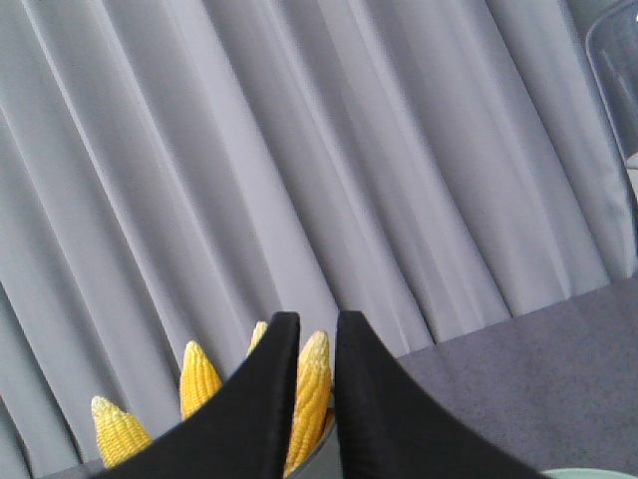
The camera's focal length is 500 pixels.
distance from camera to the corn at pixel x=121, y=433?
18.3 inches
Which way to the corn at pixel x=121, y=433 from the tool tip, left or right?
left
Work out whether, in its camera frame, the gripper shifts up or down to point straight at the corn at pixel x=121, y=433.
down
